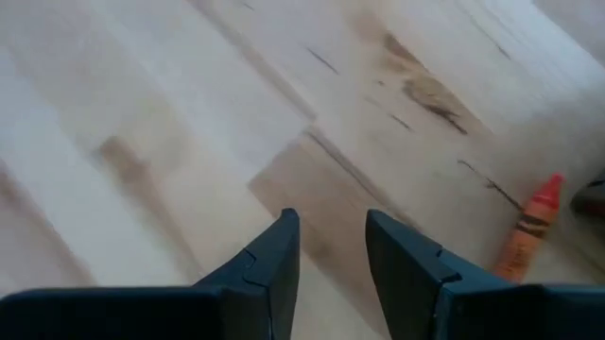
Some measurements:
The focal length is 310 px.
> How far should the hand move laterally to line up with the orange crayon? [inches] Number only. Use signs: + is right.
+2.9
> Estimate the distance between the camera and the orange crayon. [inches] Number only.
4.5
